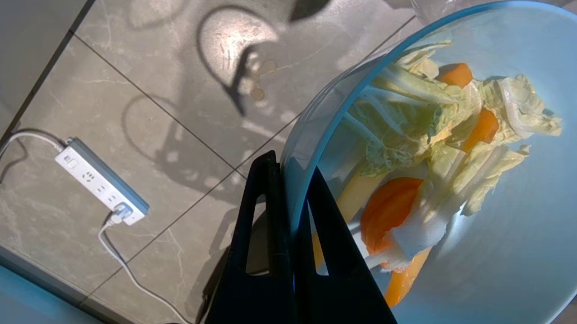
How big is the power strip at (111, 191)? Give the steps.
Real size ~ 20.7 cm
Edge pixels: (65, 148), (140, 218)
Apparent size = sqrt((140 - 65)**2 + (218 - 148)**2) = 103 px
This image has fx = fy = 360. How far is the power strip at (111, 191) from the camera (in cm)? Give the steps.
Depth = focal length * real size / apparent size = 360 * 20.7 / 103 = 72.3 cm
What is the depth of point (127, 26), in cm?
59.7
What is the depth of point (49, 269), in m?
0.97
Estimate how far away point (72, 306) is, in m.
1.05
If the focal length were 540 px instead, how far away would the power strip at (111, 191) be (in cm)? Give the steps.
Depth = focal length * real size / apparent size = 540 * 20.7 / 103 = 108.5 cm
